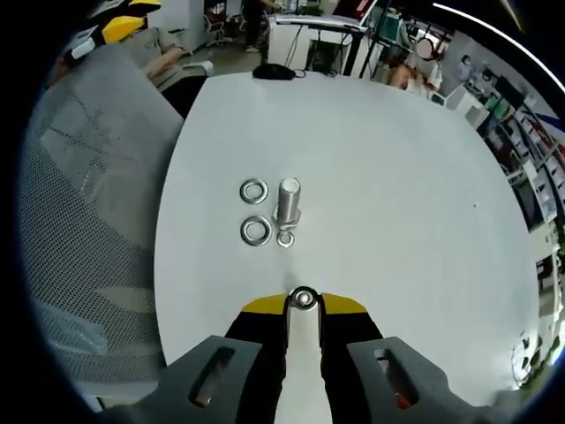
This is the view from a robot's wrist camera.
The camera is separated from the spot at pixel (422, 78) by 123.0 cm.
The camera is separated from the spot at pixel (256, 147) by 26.7 cm.
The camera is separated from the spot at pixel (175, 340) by 13.9 cm.
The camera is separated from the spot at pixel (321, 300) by 9.5 cm.
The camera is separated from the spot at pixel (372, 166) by 27.6 cm.
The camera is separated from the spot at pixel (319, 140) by 28.7 cm.
